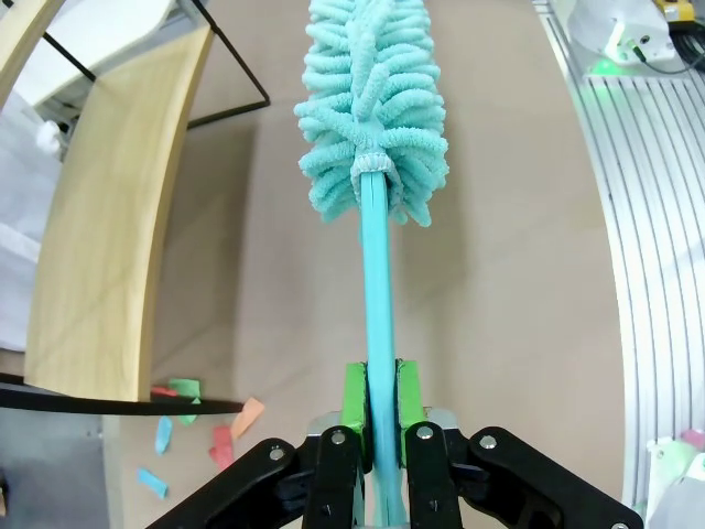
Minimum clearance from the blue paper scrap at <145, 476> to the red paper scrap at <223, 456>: 9 cm
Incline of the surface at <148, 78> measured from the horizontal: 0°
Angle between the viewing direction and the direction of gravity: 23°
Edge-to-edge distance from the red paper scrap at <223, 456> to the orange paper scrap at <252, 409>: 1 cm
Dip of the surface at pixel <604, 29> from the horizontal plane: 76°
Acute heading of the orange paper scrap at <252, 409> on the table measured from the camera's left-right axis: 52°
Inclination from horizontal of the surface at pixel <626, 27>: 67°
